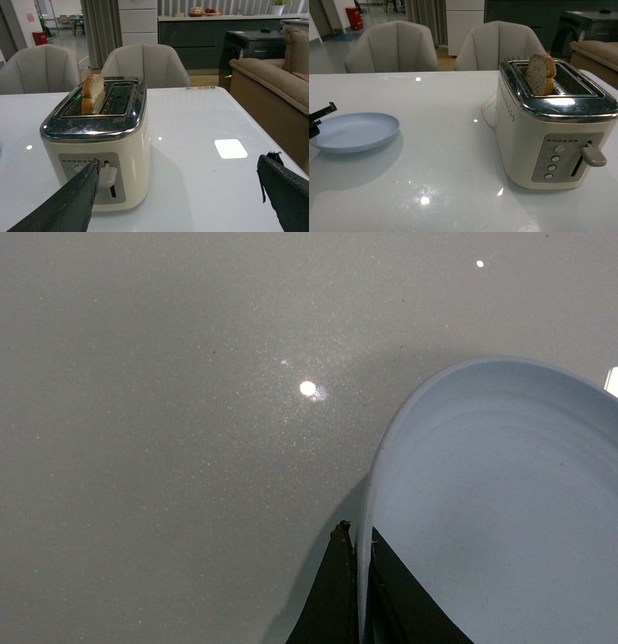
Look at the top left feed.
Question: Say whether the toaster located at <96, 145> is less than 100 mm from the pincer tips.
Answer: No.

